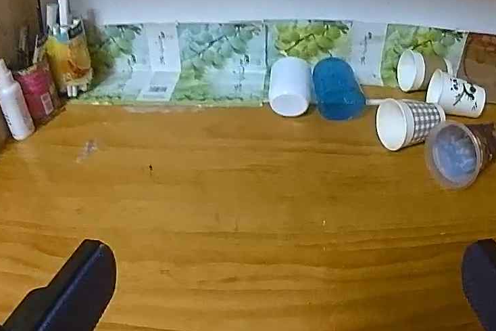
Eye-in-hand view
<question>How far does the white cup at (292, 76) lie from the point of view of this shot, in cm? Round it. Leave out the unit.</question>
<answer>63</answer>
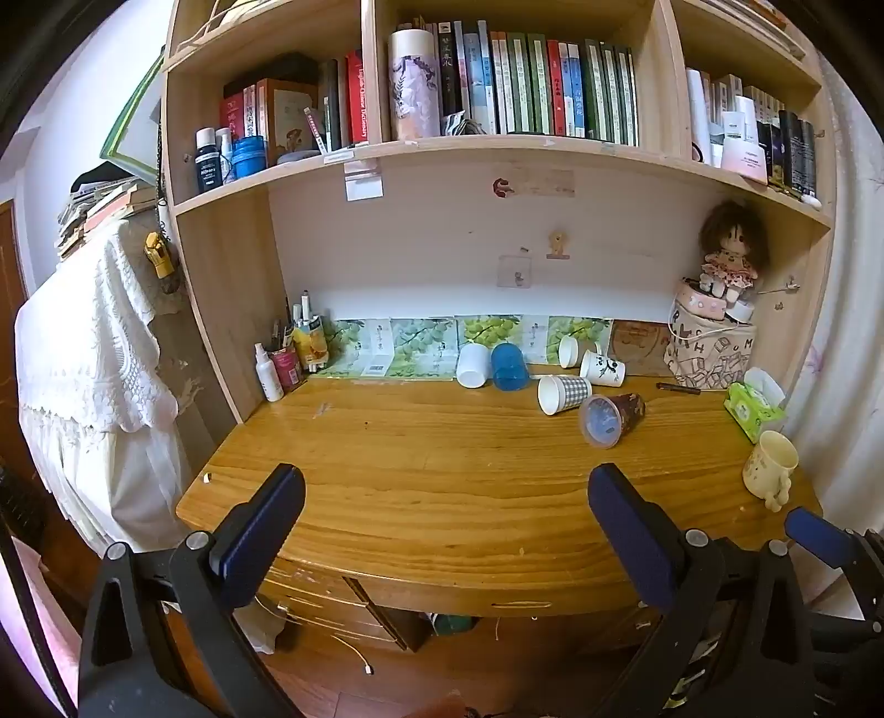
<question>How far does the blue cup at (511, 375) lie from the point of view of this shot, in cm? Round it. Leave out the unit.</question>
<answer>66</answer>
